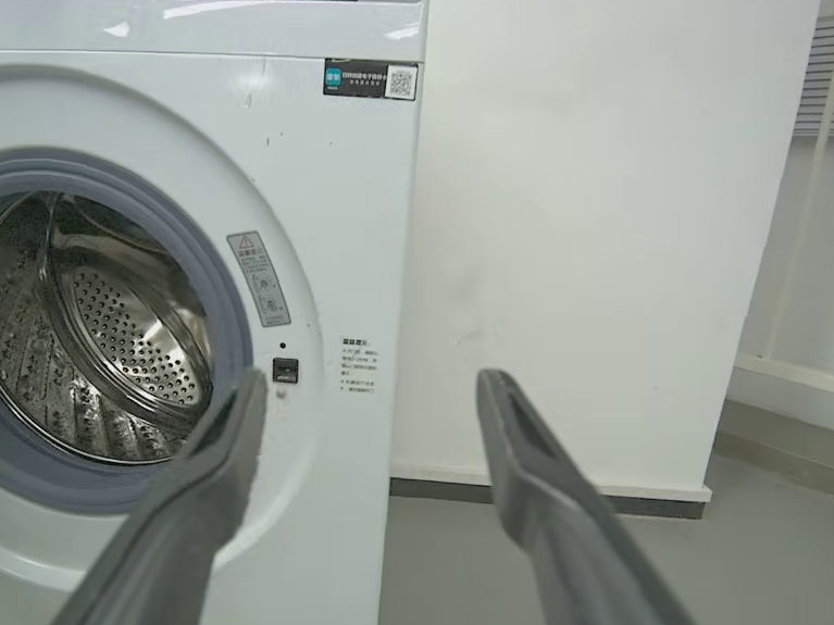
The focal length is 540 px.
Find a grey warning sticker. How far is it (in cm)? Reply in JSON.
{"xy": [261, 279], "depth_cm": 45.6}
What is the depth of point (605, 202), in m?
0.943
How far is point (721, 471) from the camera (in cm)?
132.0
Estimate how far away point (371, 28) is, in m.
0.382
